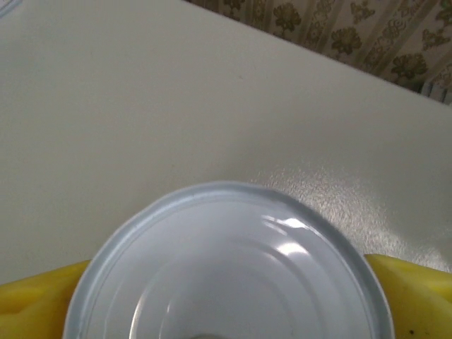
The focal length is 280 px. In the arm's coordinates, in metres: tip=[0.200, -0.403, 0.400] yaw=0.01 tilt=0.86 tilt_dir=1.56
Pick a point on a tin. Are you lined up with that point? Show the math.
Tin: pixel (227, 260)
Where the gripper would land if lowered straight down: (233, 270)
Error right in the picture ≈ -0.002 m
Error up in the picture ≈ 0.001 m
Picture right, in the arm's axes = (cos(yaw), sin(yaw)) = (cos(0.01), sin(0.01)) = (1.000, 0.010)
Picture up, in the arm's axes = (-sin(yaw), cos(yaw)) = (-0.010, 1.000)
Move = error right * picture right + error up * picture up = -0.002 * (1.000, 0.010) + 0.001 * (-0.010, 1.000) = (-0.002, 0.001) m
New position = tip + move = (0.200, -0.403) + (-0.002, 0.001) = (0.198, -0.402) m
Distance to move = sqrt((-0.002)^2 + 0.001^2) = 0.002 m
Lined up (within 0.02 m)? 0.002 < 0.02, so yes
